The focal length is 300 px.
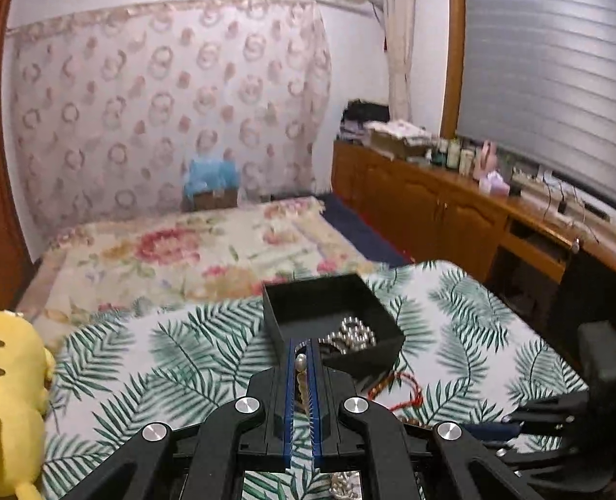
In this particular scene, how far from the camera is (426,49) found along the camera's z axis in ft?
5.661

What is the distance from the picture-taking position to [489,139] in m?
1.577

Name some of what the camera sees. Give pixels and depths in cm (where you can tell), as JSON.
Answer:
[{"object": "bed", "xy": [184, 257], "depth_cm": 103.8}, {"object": "pearl necklace", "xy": [301, 381]}]

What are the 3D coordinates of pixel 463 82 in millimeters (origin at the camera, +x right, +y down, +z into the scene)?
(1063, -1168, 1619)

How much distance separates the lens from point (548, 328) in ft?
3.676

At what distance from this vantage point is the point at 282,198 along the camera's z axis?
2283mm

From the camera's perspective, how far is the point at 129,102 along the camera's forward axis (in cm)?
151.1

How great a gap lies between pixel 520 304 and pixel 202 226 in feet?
5.543

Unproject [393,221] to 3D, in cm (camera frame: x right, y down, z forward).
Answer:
(55.3, -18.6, 187.5)

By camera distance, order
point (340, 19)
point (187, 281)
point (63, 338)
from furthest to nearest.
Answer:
point (340, 19)
point (187, 281)
point (63, 338)

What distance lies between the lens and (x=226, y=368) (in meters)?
0.308

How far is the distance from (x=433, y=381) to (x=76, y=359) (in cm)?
44.5

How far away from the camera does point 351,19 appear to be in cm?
185.2

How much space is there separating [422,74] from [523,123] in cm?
86.6

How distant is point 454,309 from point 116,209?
6.861 feet

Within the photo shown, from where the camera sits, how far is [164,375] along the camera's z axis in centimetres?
28.6

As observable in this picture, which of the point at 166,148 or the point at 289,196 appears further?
the point at 289,196

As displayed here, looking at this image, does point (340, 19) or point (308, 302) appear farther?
point (340, 19)
